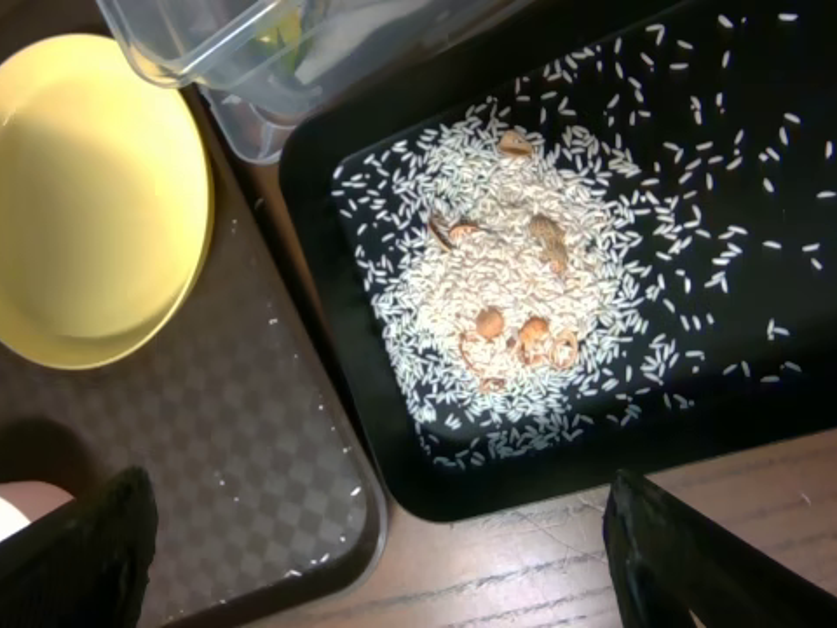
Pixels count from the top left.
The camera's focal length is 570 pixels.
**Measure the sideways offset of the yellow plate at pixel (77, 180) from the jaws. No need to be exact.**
18 centimeters left

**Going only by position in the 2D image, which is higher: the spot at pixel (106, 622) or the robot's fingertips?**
the robot's fingertips

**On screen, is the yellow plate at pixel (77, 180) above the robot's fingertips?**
yes

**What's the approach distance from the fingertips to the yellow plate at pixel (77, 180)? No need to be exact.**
26 centimeters

